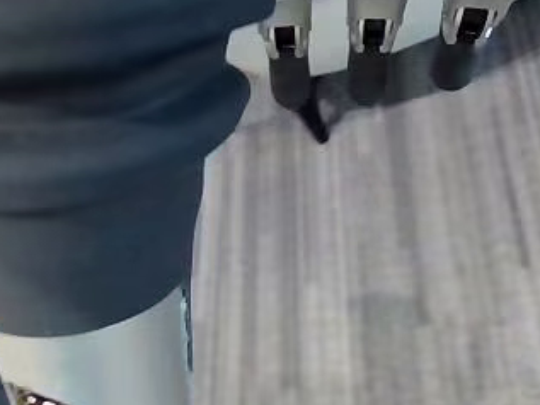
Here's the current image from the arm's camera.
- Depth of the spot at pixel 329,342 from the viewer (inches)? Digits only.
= 28.9
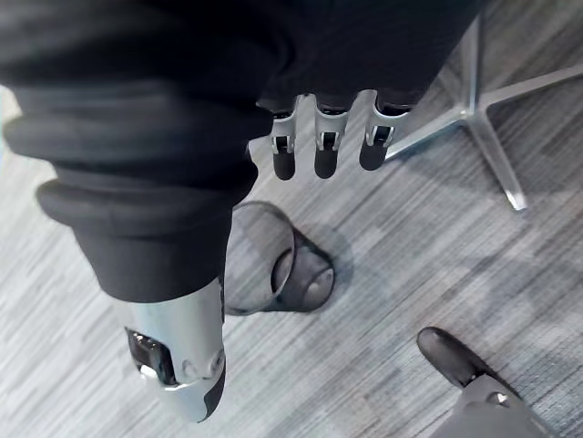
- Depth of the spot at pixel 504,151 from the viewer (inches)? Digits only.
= 24.7
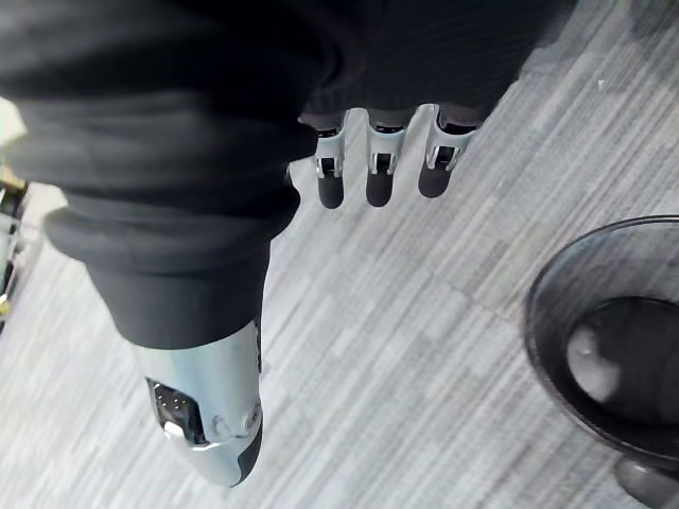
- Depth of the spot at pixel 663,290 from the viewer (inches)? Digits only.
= 19.5
